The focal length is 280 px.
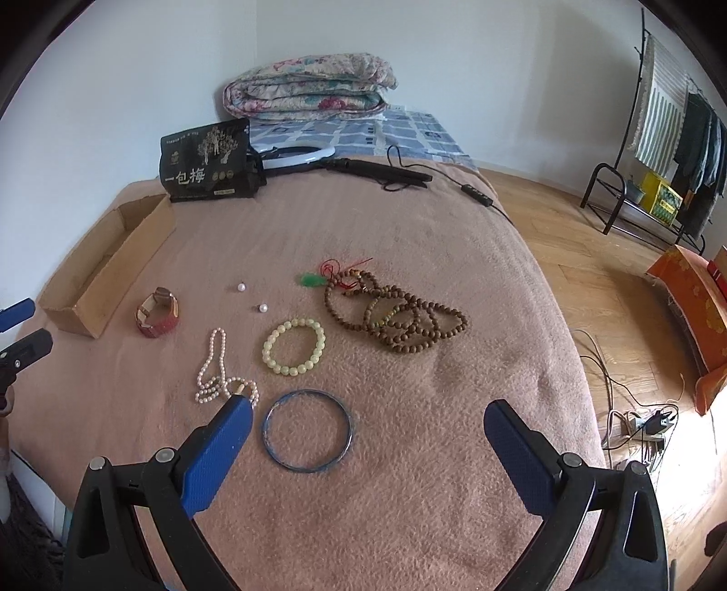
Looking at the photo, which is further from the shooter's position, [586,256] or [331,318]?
[586,256]

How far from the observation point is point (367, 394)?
0.736 feet

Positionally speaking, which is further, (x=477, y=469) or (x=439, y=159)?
(x=439, y=159)

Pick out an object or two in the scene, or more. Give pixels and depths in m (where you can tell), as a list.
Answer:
- black snack bag (207,159): 0.410 m
- black cable (475,189)
- red-strapped watch (157,313): 0.269 m
- dark bangle (307,430)
- pearl necklace (217,370)
- ring light (297,157)

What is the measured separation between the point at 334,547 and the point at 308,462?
6.9 centimetres

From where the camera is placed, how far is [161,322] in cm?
24.5

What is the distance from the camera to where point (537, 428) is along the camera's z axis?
0.654 ft

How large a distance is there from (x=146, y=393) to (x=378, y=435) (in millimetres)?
228

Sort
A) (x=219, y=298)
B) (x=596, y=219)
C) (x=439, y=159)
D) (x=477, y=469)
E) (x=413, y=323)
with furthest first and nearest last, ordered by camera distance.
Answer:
(x=596, y=219) > (x=439, y=159) > (x=219, y=298) > (x=413, y=323) > (x=477, y=469)

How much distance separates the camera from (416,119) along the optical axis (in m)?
1.097

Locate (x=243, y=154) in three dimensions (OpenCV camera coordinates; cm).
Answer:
(-21.2, -28.1, 39.6)

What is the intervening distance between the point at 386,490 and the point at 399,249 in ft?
0.896

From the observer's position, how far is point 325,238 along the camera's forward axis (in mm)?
359

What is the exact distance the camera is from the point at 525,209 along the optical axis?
1197 mm

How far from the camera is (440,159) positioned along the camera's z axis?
2.122 feet

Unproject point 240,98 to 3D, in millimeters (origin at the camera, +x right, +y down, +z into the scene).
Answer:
(-548, -951, 860)

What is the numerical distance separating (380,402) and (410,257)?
189 mm

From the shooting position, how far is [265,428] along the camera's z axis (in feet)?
0.655
